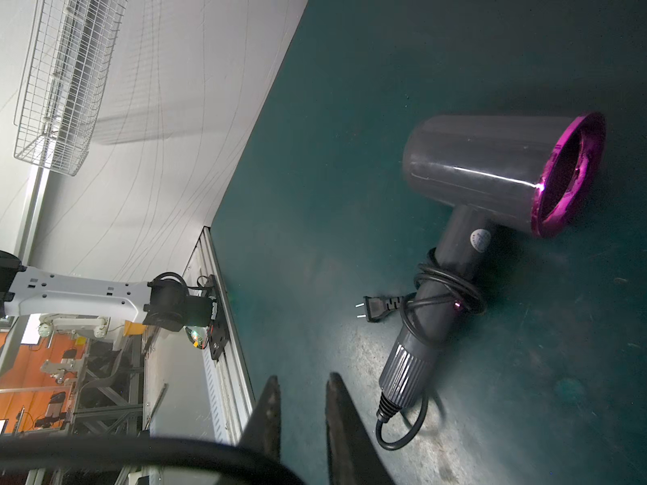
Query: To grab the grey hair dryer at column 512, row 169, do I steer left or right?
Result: Right
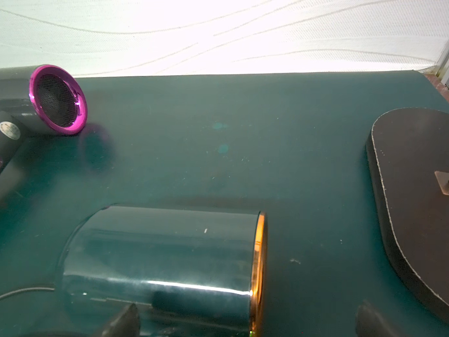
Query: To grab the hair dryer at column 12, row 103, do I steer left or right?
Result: Left
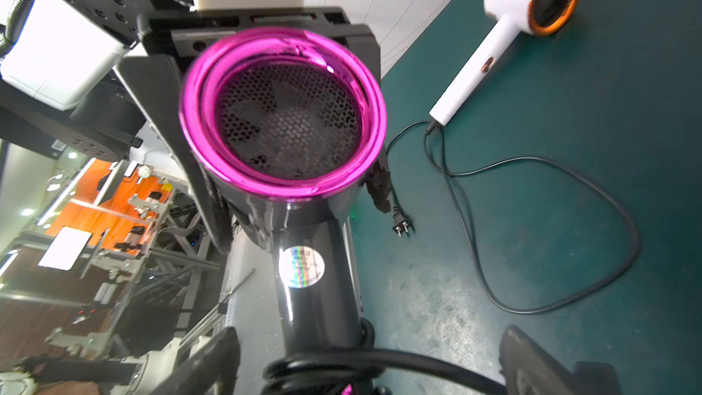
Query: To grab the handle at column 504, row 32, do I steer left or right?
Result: Right
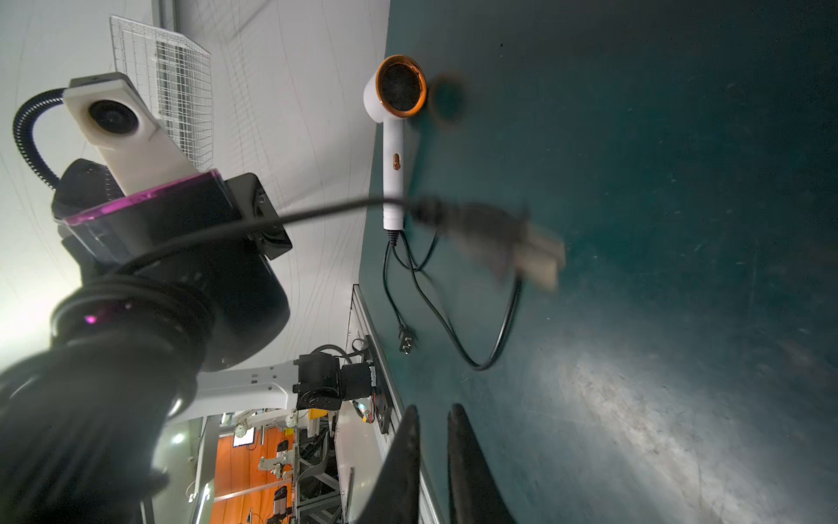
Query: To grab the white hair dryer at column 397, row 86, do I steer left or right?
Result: Left
